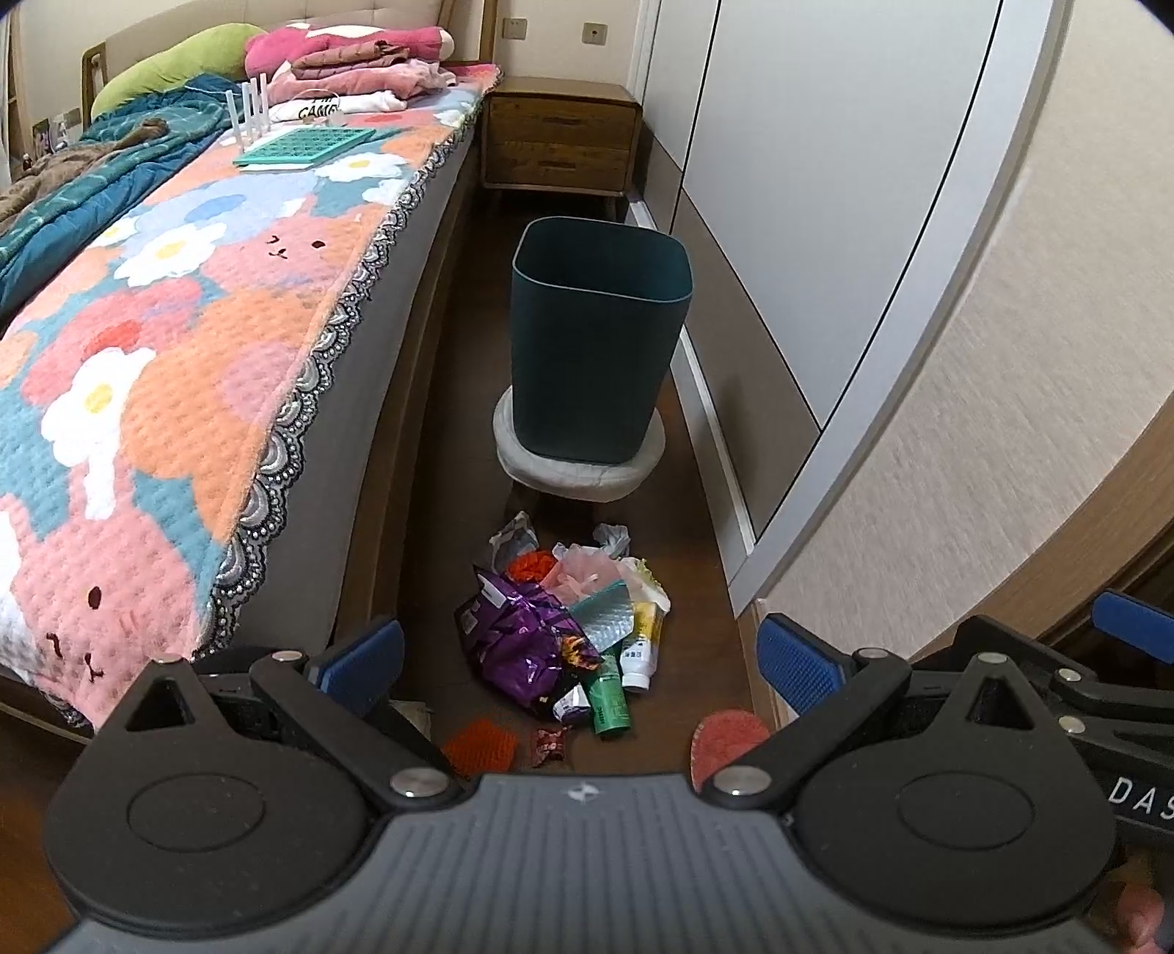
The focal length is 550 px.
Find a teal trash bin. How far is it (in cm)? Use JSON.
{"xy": [572, 376], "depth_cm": 66.4}
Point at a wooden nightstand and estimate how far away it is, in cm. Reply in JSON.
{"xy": [552, 133], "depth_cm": 142.7}
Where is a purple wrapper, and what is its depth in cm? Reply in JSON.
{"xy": [511, 627], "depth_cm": 69.8}
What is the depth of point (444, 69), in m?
1.264
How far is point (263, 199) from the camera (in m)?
0.627
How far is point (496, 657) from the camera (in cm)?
69.6
